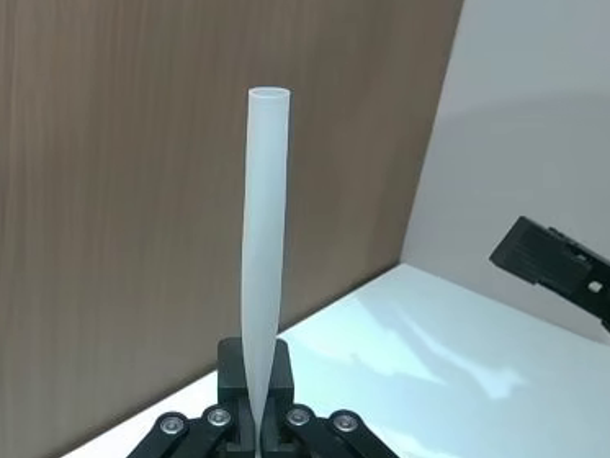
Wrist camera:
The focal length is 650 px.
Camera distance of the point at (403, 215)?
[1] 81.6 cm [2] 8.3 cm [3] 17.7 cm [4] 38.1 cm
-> 1
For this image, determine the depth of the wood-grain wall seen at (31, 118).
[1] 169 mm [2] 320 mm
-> 2
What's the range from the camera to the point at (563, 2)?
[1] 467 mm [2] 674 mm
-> 2
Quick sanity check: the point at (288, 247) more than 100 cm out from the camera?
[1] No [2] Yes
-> 1
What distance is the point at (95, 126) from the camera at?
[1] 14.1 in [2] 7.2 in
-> 1
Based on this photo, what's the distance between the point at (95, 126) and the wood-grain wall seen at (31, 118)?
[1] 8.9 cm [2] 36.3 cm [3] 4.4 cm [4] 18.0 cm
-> 3
